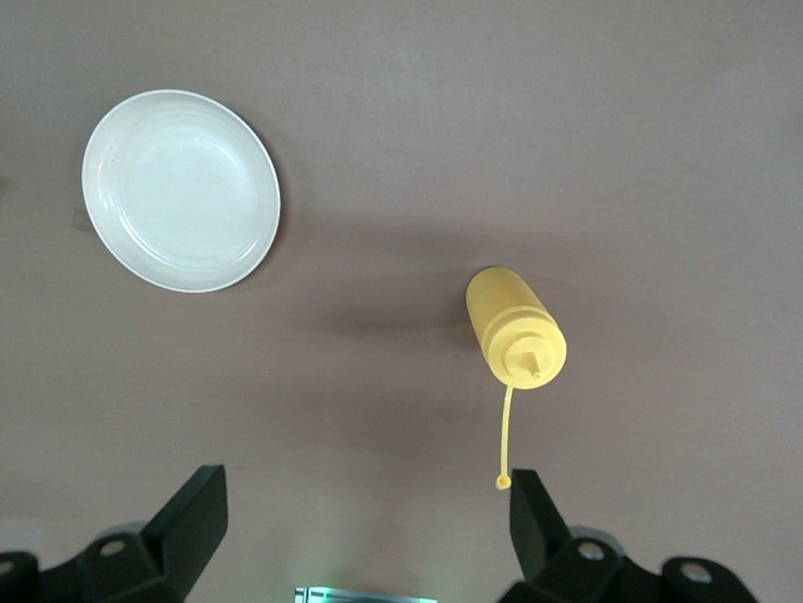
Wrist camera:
[request] Give the straight-line distance between the white plate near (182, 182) and the tool tip. I need it in centimetres. Digits only.
[reply] 44.0
